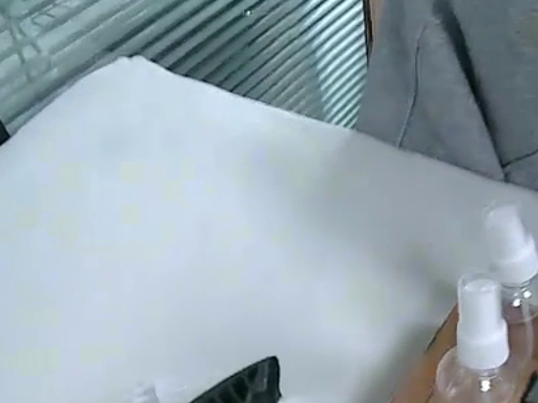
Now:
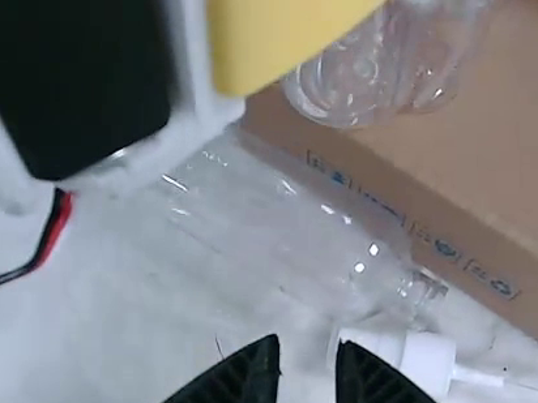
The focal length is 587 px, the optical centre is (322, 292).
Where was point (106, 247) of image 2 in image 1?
out of view
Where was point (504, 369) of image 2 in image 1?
out of view
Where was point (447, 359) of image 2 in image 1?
out of view
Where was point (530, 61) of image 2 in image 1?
out of view
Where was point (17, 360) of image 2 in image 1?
out of view
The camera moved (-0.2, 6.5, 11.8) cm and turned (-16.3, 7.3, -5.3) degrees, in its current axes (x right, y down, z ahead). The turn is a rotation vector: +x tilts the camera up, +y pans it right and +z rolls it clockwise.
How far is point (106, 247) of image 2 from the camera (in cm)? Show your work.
Match in image 1: out of view, so can't triangulate
Depth by eye ≈ 22.8 cm
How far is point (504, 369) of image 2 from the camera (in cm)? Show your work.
Match in image 1: out of view, so can't triangulate
Depth by eye ≈ 21.7 cm
